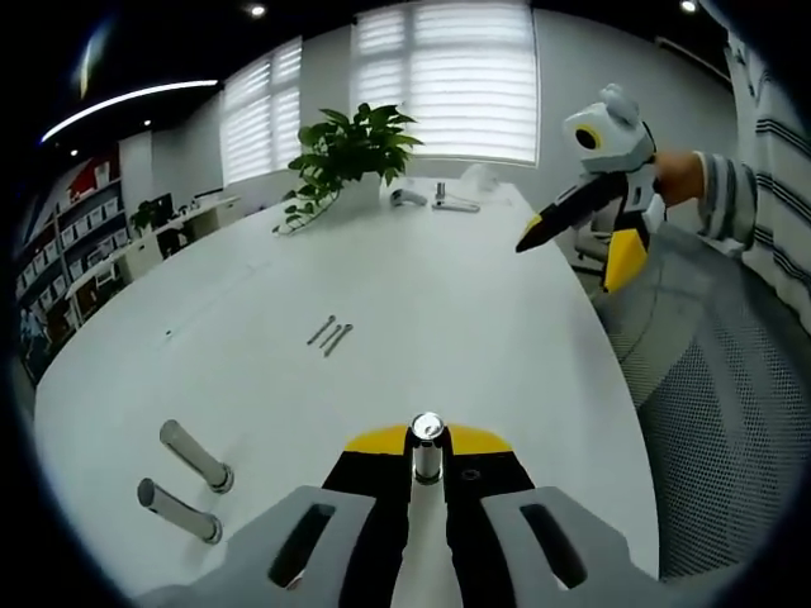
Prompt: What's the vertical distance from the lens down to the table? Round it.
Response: ~0.17 m.

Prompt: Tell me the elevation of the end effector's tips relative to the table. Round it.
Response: ~0.06 m.

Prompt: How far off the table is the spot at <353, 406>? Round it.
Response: ~0.00 m.

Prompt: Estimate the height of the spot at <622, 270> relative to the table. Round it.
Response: ~0.12 m.

